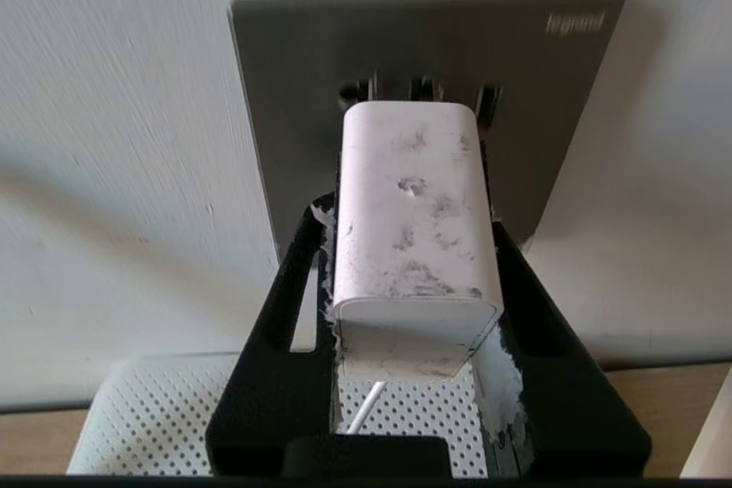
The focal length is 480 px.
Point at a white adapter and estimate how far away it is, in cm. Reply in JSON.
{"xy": [416, 273], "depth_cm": 8.6}
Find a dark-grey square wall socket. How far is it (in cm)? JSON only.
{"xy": [513, 40], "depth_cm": 10.7}
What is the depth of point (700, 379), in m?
0.23
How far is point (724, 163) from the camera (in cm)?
14.9
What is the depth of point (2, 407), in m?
0.24
